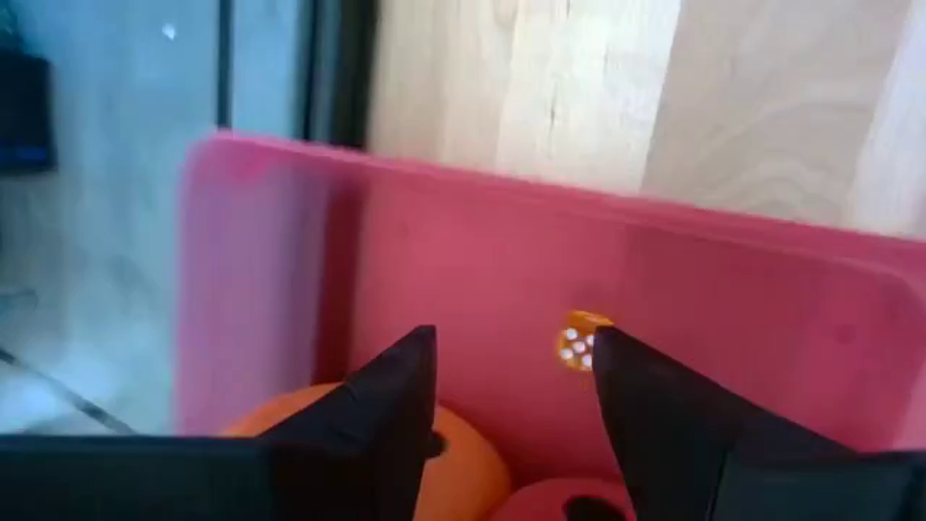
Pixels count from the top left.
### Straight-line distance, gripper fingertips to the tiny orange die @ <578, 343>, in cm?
4.7

